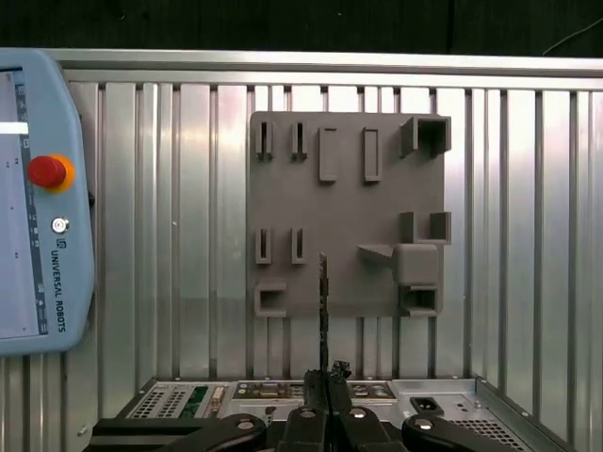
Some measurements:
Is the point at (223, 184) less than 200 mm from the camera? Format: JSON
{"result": false}
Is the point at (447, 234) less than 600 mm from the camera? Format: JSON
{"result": true}
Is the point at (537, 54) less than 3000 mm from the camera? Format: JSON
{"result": true}
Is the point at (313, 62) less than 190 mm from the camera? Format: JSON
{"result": false}
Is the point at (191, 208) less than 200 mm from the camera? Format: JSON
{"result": false}
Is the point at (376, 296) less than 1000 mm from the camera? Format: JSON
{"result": true}
